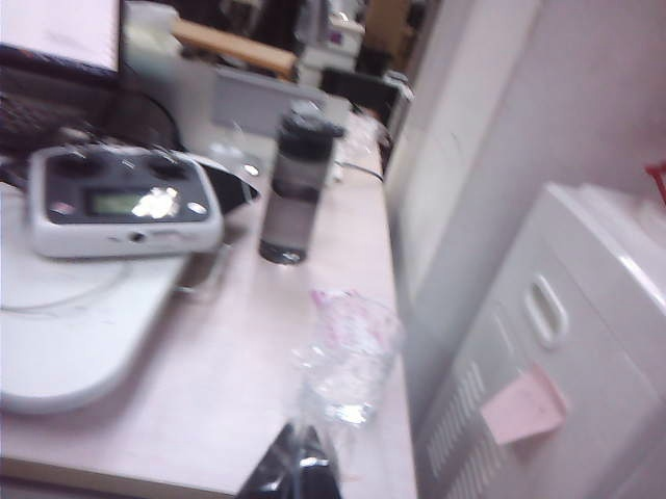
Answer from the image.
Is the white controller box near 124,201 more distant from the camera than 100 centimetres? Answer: No
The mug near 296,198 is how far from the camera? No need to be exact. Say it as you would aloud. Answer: Fifty-eight centimetres
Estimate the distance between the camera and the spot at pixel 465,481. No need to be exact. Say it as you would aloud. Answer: Fifty-four centimetres
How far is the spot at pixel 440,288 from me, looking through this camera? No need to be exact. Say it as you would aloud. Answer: Sixty-two centimetres
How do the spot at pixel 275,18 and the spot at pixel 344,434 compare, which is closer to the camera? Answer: The spot at pixel 344,434
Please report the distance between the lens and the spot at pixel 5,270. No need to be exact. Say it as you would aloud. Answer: Forty-one centimetres
